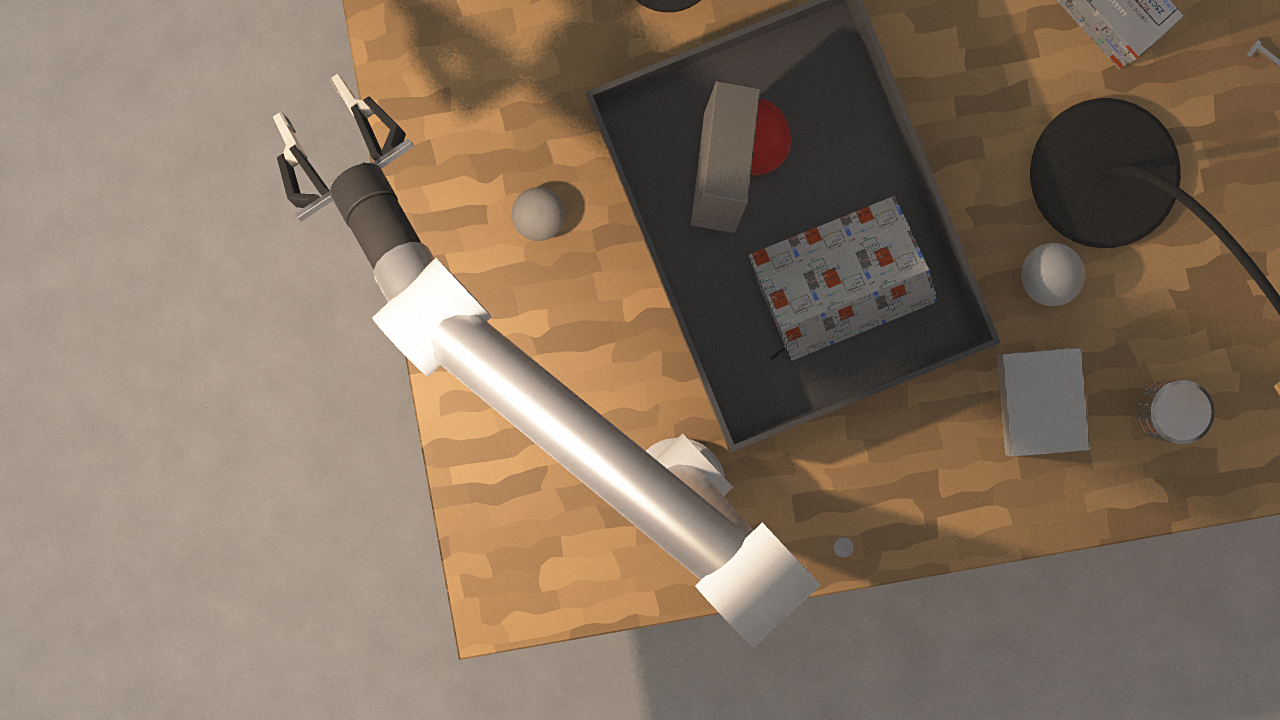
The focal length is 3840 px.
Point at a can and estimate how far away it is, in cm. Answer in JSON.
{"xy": [1175, 411], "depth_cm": 394.6}
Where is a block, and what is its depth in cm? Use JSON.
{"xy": [725, 157], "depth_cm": 388.4}
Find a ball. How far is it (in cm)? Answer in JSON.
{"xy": [1053, 274], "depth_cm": 400.2}
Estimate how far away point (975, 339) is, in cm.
406.6
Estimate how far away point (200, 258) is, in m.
4.674
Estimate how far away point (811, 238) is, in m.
4.006
